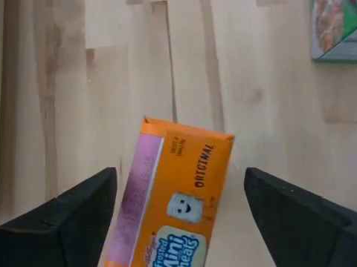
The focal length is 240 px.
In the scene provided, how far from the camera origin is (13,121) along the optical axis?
0.229 meters

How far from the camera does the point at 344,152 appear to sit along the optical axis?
0.722ft

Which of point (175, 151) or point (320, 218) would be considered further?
point (175, 151)

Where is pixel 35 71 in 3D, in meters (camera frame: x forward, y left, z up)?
(0.236, 0.147, 0.064)

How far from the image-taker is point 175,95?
0.230m

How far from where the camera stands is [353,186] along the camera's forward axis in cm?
21.6

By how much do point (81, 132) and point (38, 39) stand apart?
0.113 metres

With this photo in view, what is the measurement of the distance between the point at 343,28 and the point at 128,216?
0.207m

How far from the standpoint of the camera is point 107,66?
236 millimetres

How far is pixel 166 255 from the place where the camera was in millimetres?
96

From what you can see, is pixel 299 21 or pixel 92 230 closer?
pixel 92 230

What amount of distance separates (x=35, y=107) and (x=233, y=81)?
7.69 inches

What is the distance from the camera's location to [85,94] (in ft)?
0.762

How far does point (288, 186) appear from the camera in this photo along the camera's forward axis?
0.286ft

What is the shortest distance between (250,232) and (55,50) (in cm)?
25.8

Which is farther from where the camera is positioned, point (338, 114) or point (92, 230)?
point (338, 114)

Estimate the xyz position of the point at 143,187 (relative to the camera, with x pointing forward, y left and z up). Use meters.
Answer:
(0.099, 0.015, -0.022)
